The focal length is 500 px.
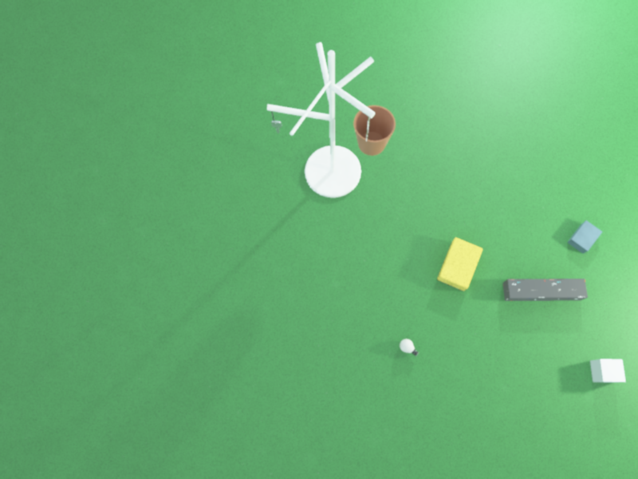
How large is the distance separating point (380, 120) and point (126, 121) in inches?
29.85

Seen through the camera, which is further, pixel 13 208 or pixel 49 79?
pixel 49 79

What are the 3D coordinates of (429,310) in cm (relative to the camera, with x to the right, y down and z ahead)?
(27.4, 17.5, 122.8)

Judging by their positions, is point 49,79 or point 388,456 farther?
point 49,79

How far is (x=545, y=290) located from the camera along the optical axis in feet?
3.921

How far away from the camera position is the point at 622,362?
1129 millimetres

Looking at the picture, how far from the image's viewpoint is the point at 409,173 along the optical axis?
1343 mm

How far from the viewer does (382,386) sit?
3.859 ft

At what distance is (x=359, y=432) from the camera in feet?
3.763

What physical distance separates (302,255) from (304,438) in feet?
1.451

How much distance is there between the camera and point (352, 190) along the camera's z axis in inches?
52.51

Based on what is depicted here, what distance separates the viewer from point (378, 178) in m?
1.342

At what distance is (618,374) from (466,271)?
398 mm

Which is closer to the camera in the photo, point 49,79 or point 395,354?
point 395,354

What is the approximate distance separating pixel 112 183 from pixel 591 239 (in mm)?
1268

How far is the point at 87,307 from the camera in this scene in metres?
1.259

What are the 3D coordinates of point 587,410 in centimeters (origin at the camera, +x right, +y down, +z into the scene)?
(62.1, 39.6, 114.5)

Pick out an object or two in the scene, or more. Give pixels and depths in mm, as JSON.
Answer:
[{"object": "bulb", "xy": [408, 346], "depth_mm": 1173}, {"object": "cube", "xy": [608, 370], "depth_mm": 1124}, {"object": "cup", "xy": [376, 129], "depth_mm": 1150}, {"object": "box", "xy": [545, 290], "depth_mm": 1195}]
